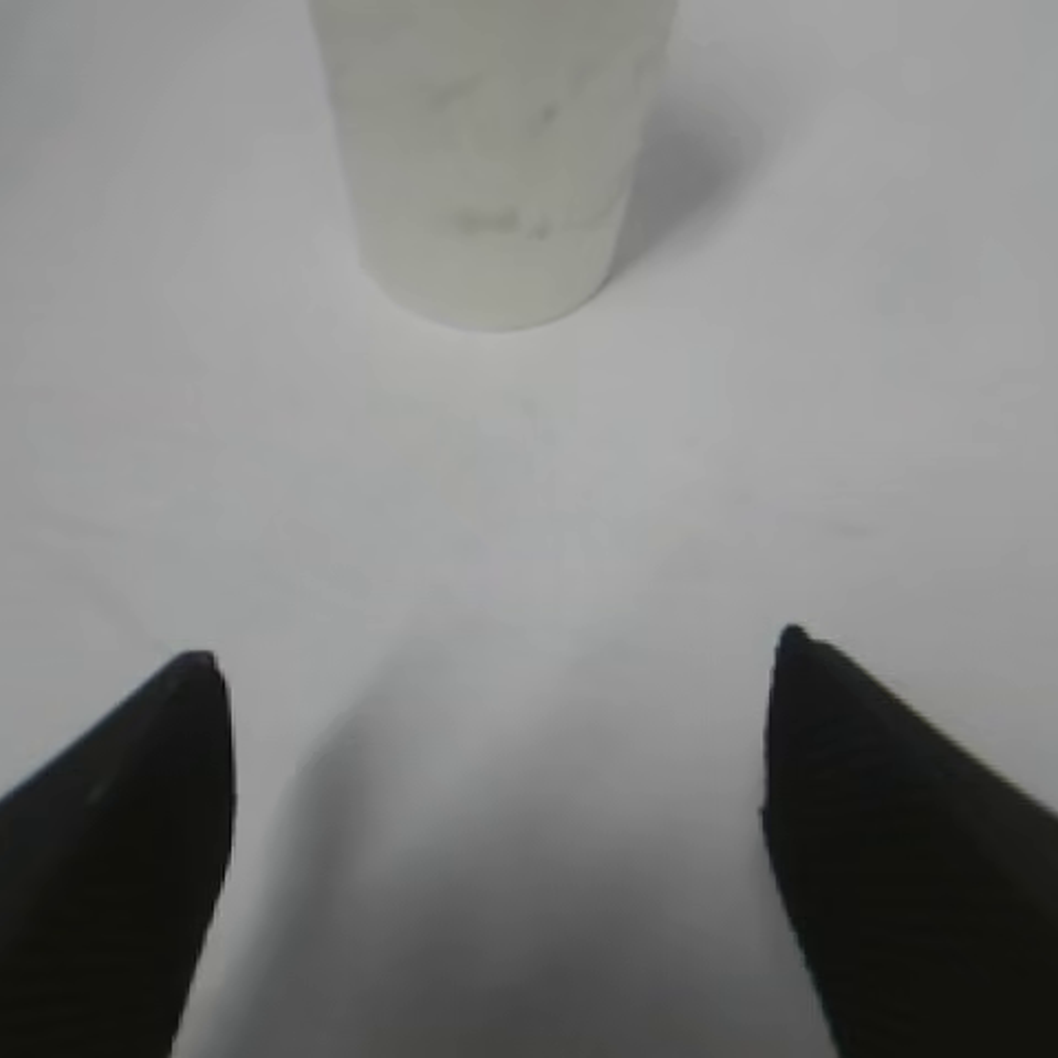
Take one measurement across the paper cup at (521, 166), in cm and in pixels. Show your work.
Physical size ≈ 5.2 cm
Endpoints: (342, 166), (635, 166)
Size in the image = 635 − 342 = 293 px
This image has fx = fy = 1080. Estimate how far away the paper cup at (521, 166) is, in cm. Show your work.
Depth = focal length × physical size ÷ size in the image = 1080 × 5.2 ÷ 293 = 19.2 cm
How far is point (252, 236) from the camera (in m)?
0.229
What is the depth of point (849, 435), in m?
0.198
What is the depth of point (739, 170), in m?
0.249
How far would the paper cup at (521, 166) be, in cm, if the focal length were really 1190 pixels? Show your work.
Depth = focal length × physical size ÷ size in the image = 1190 × 5.2 ÷ 293 = 21.1 cm
